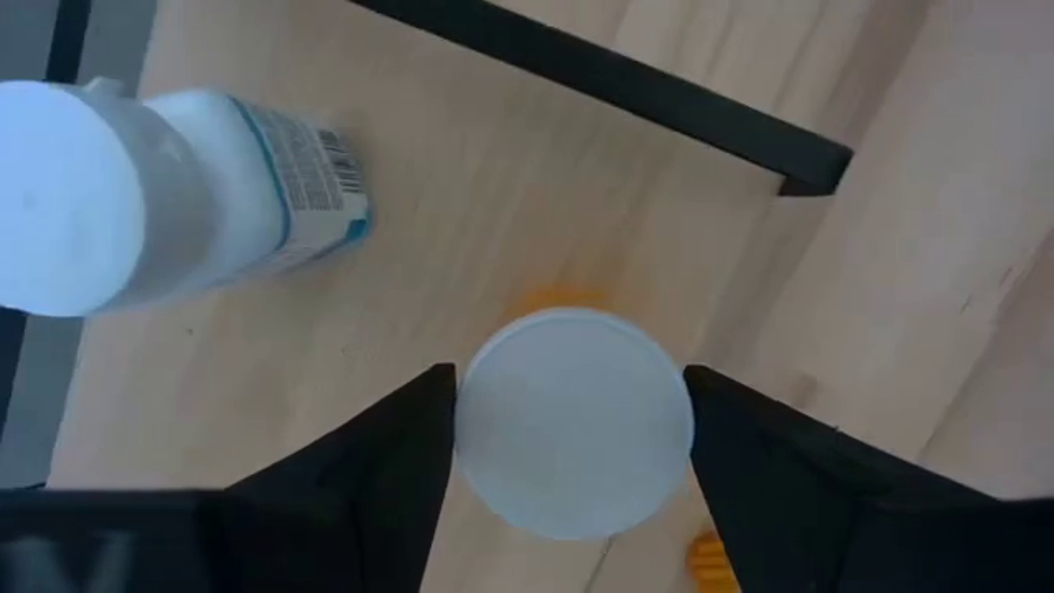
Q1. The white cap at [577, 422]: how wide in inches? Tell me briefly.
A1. Just about 1.7 inches.

